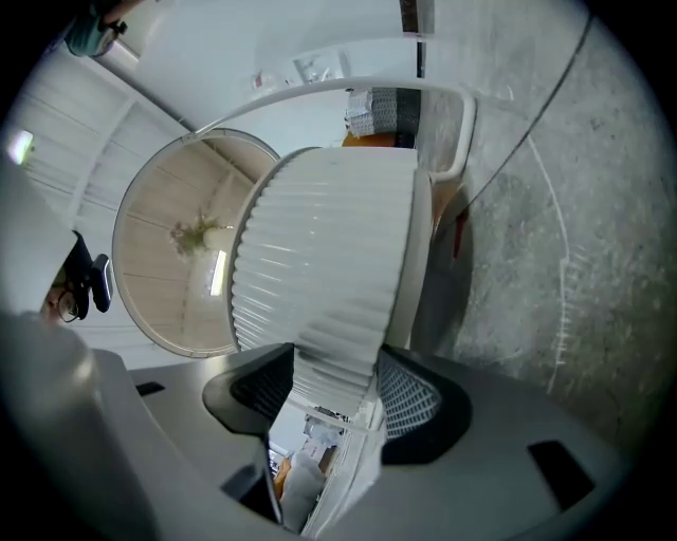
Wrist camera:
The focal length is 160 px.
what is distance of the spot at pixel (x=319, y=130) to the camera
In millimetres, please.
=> around 1443 mm
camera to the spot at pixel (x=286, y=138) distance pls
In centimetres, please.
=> around 165.3 cm
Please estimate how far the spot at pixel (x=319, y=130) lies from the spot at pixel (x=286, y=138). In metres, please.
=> around 0.522 m
